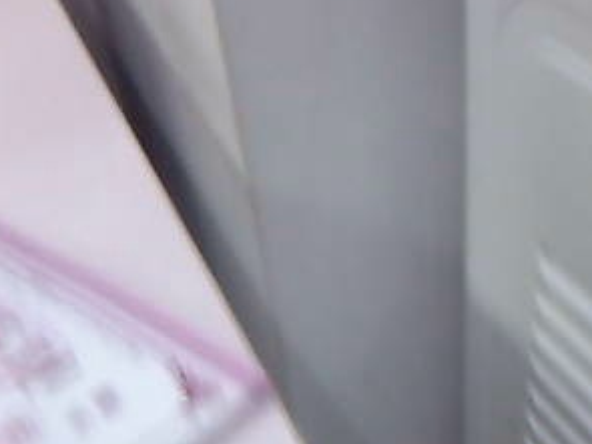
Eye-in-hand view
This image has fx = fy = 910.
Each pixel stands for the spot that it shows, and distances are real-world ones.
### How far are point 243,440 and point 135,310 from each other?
4.7 centimetres

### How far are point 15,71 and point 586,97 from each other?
21.3 centimetres

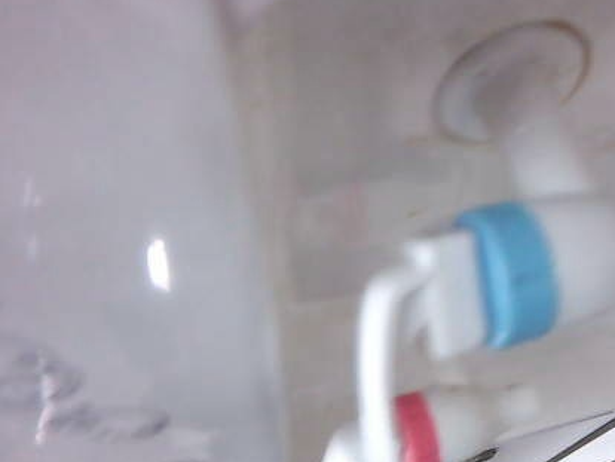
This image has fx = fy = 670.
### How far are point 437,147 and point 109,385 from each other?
8.3 centimetres

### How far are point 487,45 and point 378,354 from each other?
6.0 centimetres

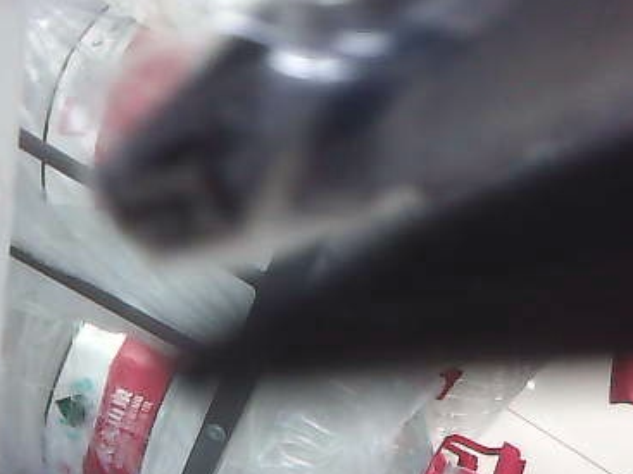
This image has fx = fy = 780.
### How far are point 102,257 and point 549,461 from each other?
75.7 centimetres

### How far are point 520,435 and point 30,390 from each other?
65.3 centimetres

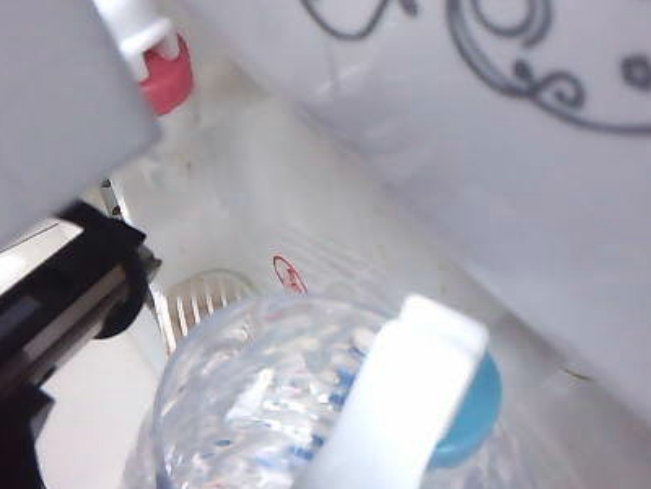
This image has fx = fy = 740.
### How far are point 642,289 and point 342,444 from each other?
5.1 centimetres

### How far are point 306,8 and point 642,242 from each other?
5.1 centimetres

